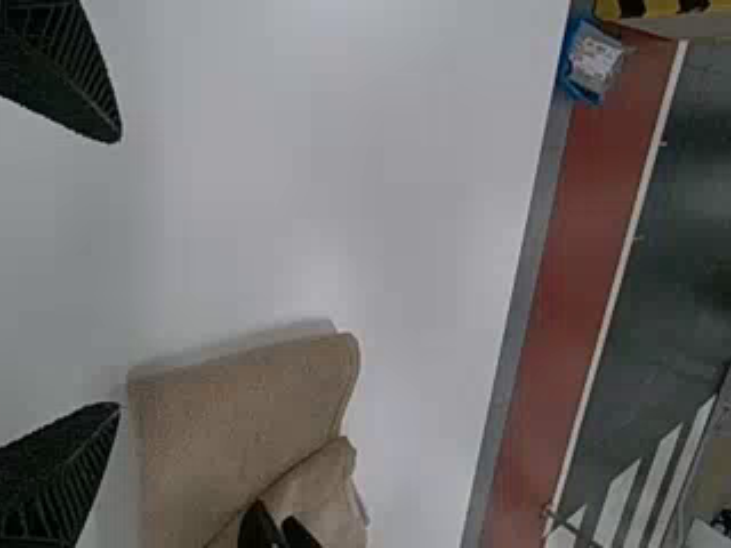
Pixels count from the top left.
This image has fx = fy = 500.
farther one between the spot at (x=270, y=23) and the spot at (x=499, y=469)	the spot at (x=499, y=469)
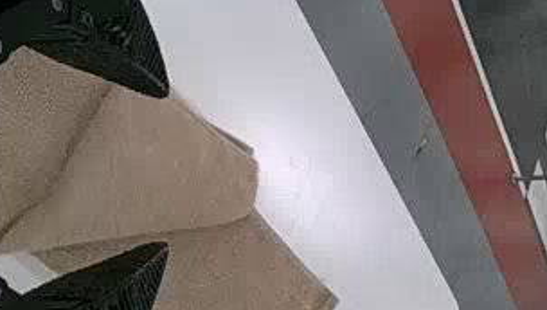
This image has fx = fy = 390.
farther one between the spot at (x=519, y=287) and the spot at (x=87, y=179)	the spot at (x=519, y=287)
